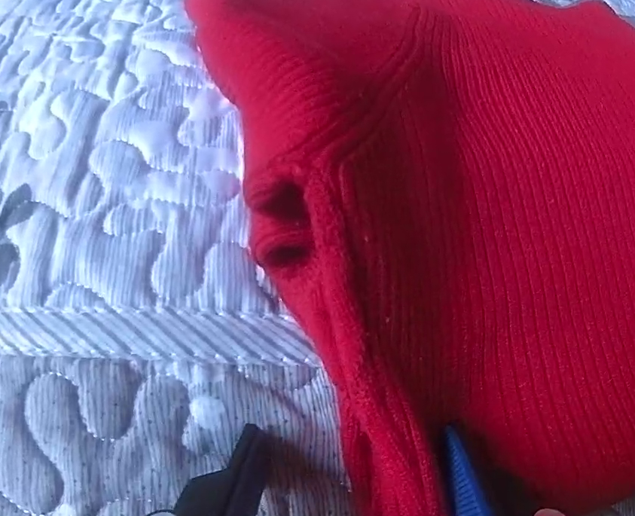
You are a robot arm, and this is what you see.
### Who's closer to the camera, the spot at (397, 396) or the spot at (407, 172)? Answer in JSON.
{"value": "spot at (397, 396)"}

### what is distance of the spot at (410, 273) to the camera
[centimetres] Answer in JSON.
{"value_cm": 11.5}

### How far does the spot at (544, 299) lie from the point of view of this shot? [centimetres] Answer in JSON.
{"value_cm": 12.4}

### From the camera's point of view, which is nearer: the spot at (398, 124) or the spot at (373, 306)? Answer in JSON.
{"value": "spot at (373, 306)"}

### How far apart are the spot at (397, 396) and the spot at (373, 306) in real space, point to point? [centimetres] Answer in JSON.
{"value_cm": 2.1}

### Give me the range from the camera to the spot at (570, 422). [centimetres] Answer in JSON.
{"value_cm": 10.8}

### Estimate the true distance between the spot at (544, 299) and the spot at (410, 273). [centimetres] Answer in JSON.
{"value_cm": 4.4}

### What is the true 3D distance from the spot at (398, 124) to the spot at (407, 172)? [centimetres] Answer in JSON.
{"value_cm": 1.5}

